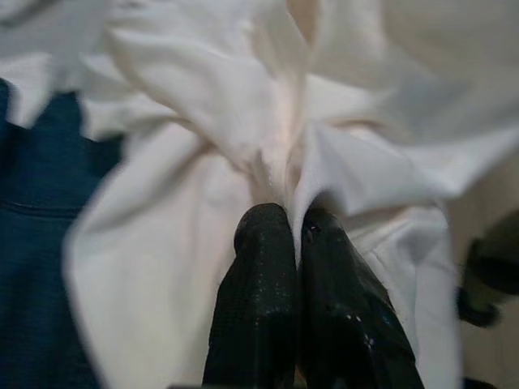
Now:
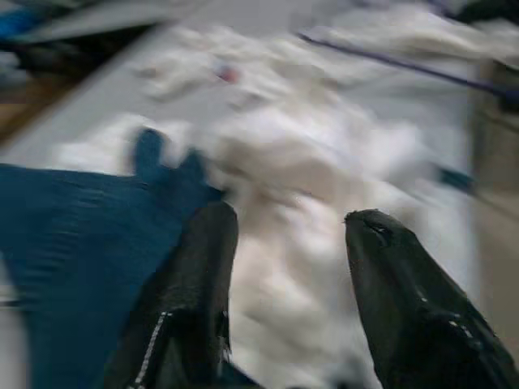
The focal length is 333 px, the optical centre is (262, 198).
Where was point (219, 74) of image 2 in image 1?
out of view
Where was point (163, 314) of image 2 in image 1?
on the gripper
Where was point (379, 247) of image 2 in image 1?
on the gripper
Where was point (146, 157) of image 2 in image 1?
out of view
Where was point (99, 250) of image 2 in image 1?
out of view
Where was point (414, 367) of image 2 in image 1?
on the gripper
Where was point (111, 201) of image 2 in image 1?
out of view
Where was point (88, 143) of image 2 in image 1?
out of view
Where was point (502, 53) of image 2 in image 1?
out of view
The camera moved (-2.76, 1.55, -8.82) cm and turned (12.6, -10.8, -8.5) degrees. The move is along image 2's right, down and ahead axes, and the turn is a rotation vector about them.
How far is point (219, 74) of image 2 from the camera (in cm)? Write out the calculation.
Same point in image 1: out of view, so can't triangulate
Depth ≈ 55.4 cm
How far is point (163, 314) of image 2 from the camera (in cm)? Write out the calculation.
Same point in image 1: it moves with the camera, so can't triangulate
Depth ≈ 5.7 cm
